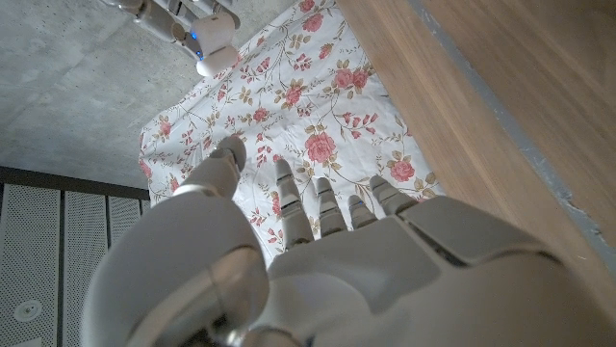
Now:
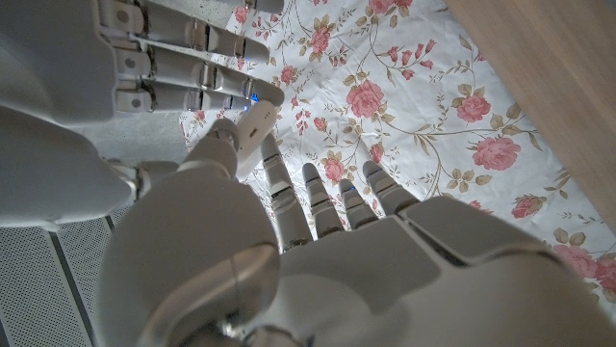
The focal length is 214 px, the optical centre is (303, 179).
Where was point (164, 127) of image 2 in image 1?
[122, 137]
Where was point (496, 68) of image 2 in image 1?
[417, 141]
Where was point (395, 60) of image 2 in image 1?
[347, 122]
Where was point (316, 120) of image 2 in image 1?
[275, 156]
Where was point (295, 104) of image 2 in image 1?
[259, 139]
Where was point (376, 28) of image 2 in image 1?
[337, 96]
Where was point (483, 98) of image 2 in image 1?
[409, 164]
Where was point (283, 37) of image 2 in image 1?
[264, 85]
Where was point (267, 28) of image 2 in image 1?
[251, 75]
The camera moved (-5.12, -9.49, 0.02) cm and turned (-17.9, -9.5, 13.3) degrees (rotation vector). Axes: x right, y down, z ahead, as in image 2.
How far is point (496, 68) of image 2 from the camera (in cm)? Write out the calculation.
In image 1: (417, 141)
Lens distortion: small, but non-square pixels can throw off triangulation
Depth ≈ 36.6 cm
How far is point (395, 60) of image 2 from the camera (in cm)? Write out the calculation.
In image 1: (347, 122)
Lens distortion: small, but non-square pixels can throw off triangulation
Depth ≈ 47.0 cm
